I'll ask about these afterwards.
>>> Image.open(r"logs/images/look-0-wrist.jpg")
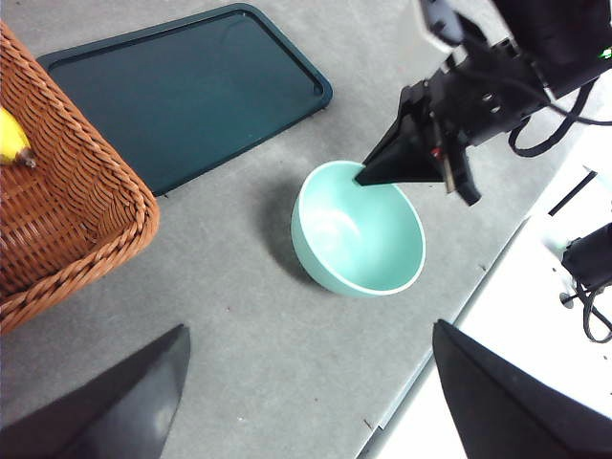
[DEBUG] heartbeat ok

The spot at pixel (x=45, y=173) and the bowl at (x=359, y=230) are 26.3 cm apart.
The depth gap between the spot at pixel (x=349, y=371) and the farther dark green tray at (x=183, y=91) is 6.9 cm.
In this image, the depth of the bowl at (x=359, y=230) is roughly 41.5 cm.
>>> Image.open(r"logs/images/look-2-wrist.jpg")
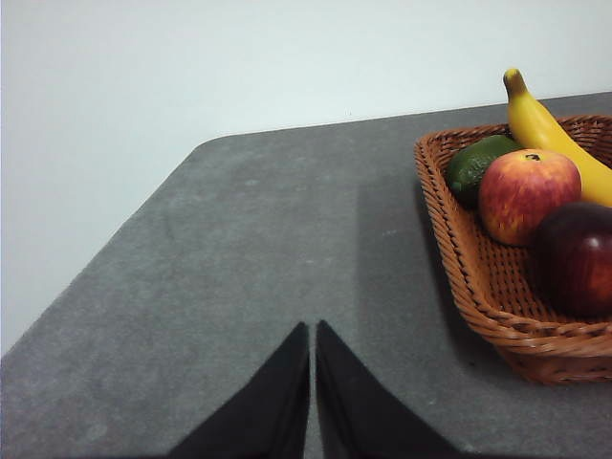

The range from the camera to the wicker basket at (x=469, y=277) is 23.9 cm.
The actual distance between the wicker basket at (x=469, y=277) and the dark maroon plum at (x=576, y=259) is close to 6.5 cm.
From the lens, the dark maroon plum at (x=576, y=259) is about 24.8 cm away.
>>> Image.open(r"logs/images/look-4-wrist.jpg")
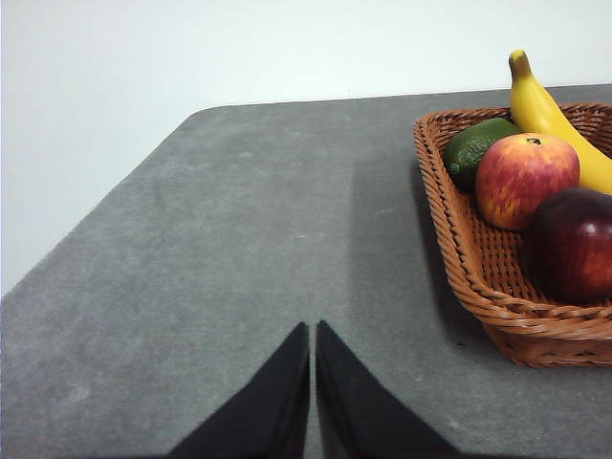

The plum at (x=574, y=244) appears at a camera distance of 24.6 cm.
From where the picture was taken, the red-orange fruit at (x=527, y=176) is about 30.3 cm away.
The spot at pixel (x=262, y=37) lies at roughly 67.7 cm from the camera.
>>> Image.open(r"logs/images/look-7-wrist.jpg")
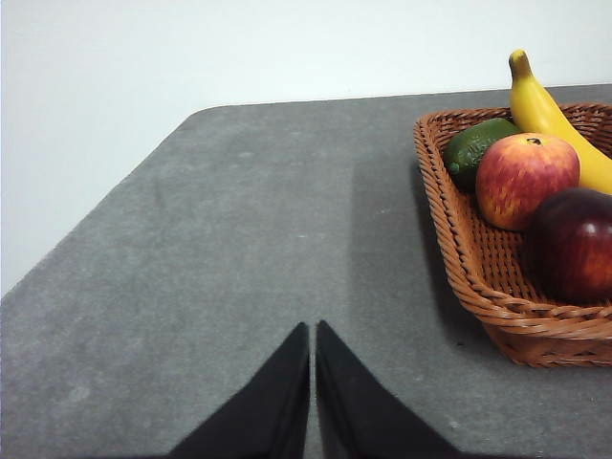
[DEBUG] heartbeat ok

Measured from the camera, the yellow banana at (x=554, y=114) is 37.2 cm away.
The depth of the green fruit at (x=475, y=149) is 36.7 cm.
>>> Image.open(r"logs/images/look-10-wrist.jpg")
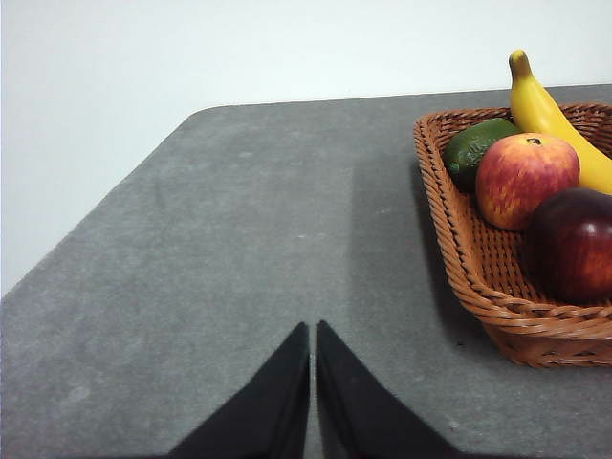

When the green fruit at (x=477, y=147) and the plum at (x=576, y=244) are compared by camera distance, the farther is the green fruit.
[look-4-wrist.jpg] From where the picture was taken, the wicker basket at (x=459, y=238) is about 25.2 cm away.
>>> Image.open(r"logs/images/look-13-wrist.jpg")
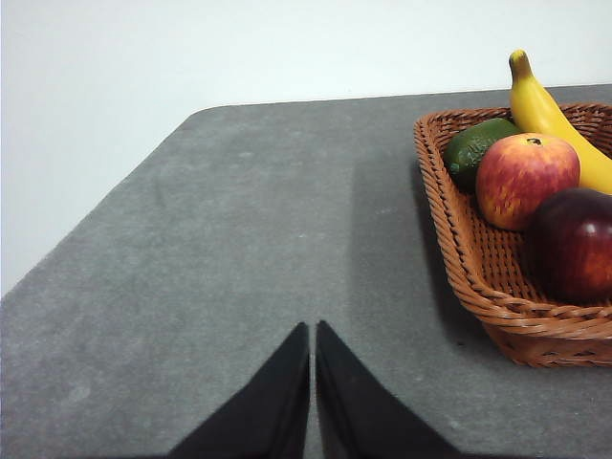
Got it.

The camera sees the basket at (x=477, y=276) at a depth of 22.3 cm.
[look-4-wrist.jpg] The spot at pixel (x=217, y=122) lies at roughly 68.4 cm from the camera.
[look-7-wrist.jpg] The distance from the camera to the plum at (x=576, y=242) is 24.5 cm.
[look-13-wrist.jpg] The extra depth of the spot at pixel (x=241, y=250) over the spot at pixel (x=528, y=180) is 6.5 cm.
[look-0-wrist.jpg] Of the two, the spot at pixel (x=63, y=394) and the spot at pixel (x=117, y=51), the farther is the spot at pixel (x=117, y=51).
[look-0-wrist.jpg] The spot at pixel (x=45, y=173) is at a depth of 32.5 cm.
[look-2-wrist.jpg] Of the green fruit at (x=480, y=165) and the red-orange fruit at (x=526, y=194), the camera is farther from the green fruit.
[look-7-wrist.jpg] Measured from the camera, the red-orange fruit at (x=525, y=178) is 30.4 cm away.
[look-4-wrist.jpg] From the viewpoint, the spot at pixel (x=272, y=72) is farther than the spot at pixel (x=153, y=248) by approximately 32.1 cm.
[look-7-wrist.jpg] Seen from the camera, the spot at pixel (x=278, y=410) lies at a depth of 7.9 cm.
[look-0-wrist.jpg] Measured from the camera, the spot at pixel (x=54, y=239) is 31.0 cm away.
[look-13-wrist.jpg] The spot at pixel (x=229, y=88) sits 72.1 cm from the camera.
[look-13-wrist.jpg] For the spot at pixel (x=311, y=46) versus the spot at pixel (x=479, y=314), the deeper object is the spot at pixel (x=311, y=46).
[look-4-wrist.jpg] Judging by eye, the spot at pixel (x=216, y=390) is 25.0 cm from the camera.
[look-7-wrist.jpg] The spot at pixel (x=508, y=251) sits 31.9 cm from the camera.
